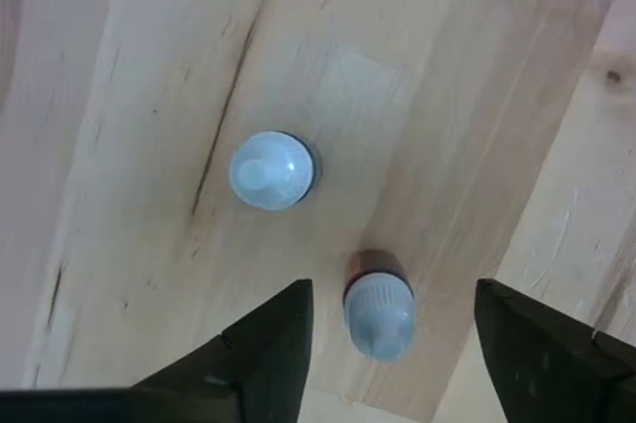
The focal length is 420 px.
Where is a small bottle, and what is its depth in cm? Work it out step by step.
Location: (378, 298)
Edges: (343, 305), (415, 305)
Size in pixels = 415 - 343 = 72 px
Real size ≈ 1.7 cm
Depth = focal length * real size / size in pixels = 420 * 1.7 / 72 = 9.9 cm
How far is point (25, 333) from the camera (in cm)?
13.4
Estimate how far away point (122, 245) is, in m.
0.13
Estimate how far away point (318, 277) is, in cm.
13.2
